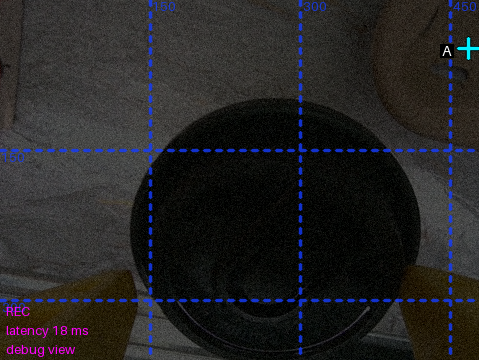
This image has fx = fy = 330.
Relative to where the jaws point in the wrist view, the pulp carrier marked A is 2.0 in up.
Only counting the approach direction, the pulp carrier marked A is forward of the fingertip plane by 4.1 in.
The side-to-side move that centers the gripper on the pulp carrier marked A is 4.0 in right.
